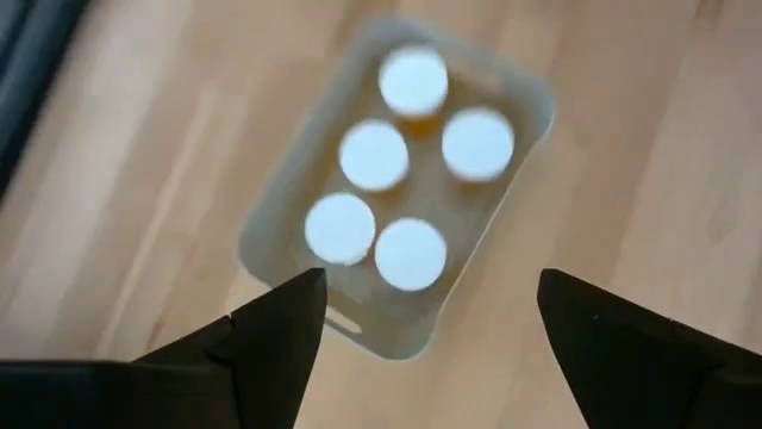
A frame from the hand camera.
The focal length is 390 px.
Input: How far ahead, along the approach direction, is the round white cap at pixel [339, 224] from the gripper fingers in cm? Use a full sentence.
Output: The round white cap at pixel [339, 224] lies ahead of the gripper tips, along the gripper axis, by 13.2 centimetres.
Input: aligned with the round white cap at pixel [339, 224] within 3.5 centimetres? (Y/N)
Output: N.
